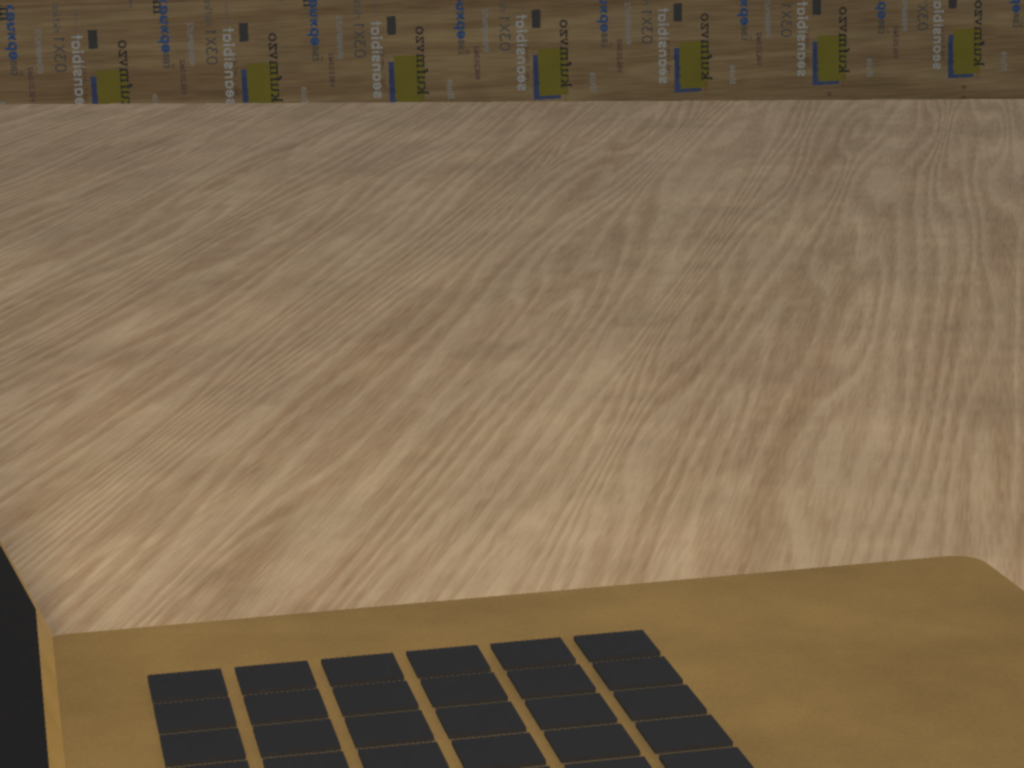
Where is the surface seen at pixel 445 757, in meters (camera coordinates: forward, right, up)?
(0.519, -0.013, -0.074)

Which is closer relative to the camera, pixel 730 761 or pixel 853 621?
pixel 730 761

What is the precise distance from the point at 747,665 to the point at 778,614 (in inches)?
1.42

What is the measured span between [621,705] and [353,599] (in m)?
0.133

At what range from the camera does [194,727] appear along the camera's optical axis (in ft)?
1.764

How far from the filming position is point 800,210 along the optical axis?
4.024 feet

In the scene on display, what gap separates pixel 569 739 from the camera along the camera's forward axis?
524 millimetres

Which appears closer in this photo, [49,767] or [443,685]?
[49,767]

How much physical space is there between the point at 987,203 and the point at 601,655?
2.307ft

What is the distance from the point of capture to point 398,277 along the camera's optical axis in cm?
108.9

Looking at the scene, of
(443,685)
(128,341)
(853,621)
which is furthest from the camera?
(128,341)

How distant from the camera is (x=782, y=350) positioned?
93.1 cm

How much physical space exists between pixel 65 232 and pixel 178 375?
326 millimetres

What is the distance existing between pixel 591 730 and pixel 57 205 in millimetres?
829

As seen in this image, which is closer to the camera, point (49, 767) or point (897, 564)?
point (49, 767)

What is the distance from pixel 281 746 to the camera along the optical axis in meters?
0.525

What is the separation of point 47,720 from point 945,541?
26.9cm

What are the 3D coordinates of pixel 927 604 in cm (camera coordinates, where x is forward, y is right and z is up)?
(60.5, 9.6, -5.1)

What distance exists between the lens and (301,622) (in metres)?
0.605

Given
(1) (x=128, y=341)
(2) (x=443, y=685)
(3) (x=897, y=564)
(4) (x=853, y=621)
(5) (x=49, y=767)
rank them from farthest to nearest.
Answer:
(1) (x=128, y=341) → (3) (x=897, y=564) → (4) (x=853, y=621) → (2) (x=443, y=685) → (5) (x=49, y=767)

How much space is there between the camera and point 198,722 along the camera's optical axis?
1.771 feet

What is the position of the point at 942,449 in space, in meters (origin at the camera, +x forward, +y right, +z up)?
(0.790, 0.130, -0.020)

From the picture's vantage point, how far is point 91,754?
526 millimetres
